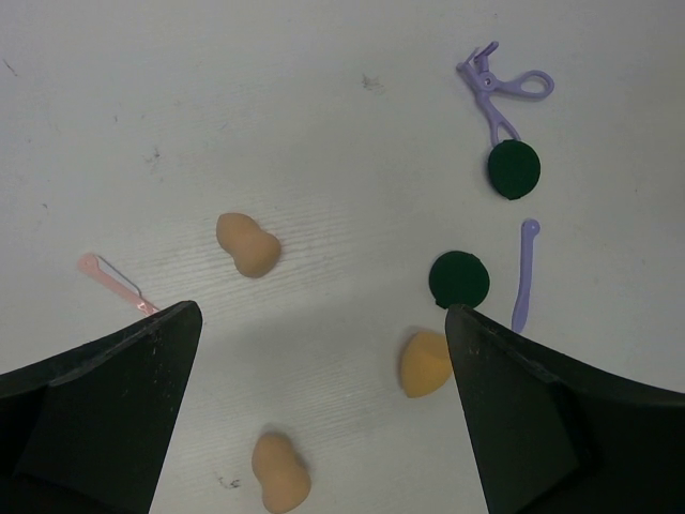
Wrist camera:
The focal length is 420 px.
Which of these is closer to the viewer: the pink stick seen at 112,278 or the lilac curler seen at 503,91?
The pink stick.
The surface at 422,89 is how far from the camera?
371 mm.
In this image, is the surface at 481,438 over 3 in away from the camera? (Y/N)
Y.
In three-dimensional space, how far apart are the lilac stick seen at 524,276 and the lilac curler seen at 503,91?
169 mm.
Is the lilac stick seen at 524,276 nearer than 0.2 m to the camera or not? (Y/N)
N.
